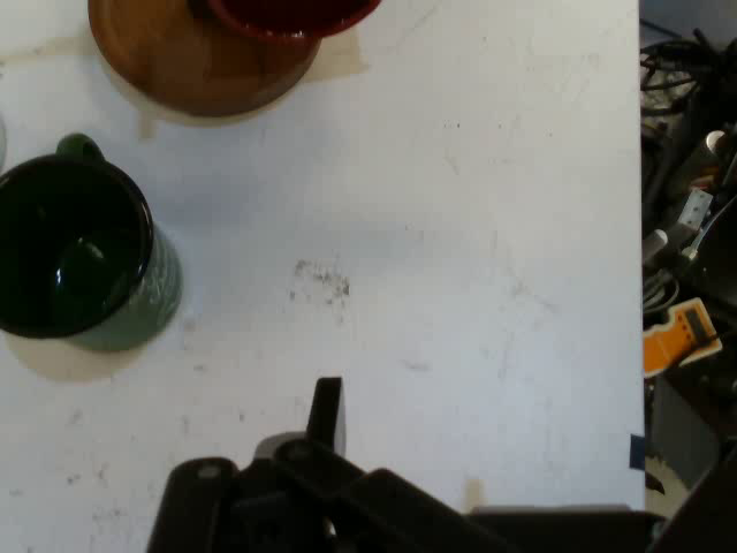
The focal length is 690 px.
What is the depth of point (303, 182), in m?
0.424
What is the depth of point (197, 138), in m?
0.433
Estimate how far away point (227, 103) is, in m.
0.425
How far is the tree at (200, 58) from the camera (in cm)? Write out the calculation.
Physical size ≈ 12.7 cm
Edge pixels: (105, 58), (313, 58)
Size in pixels = 313 - 105 = 208 px
Depth = focal length * physical size / size in pixels = 690 * 12.7 / 208 = 42.1 cm
